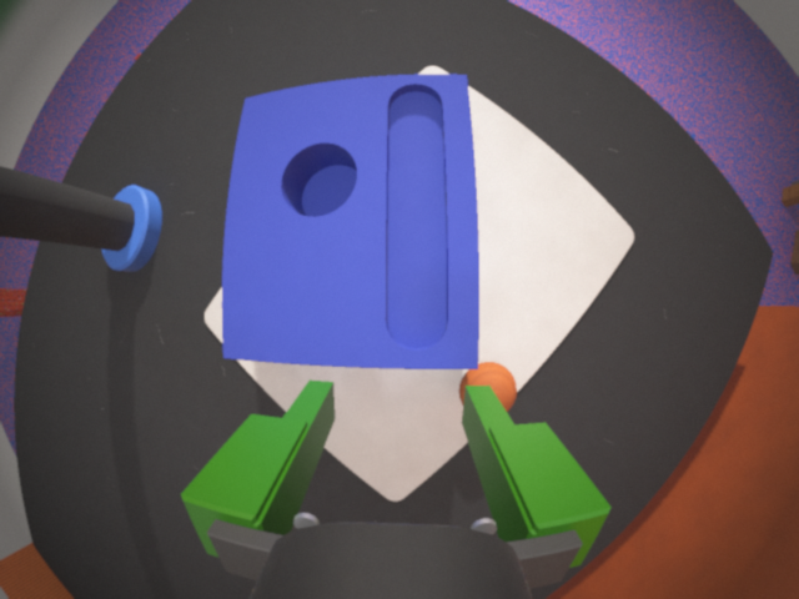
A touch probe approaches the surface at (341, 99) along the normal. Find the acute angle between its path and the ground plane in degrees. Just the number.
90
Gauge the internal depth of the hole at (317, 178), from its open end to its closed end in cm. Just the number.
3
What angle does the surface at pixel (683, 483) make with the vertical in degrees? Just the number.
0
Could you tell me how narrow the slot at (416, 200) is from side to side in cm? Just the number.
3
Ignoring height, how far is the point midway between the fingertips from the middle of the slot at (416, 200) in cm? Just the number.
10
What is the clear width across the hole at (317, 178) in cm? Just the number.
5
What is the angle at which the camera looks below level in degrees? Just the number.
85
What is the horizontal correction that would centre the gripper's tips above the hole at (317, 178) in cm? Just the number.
13
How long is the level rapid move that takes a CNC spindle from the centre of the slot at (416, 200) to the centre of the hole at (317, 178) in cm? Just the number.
6
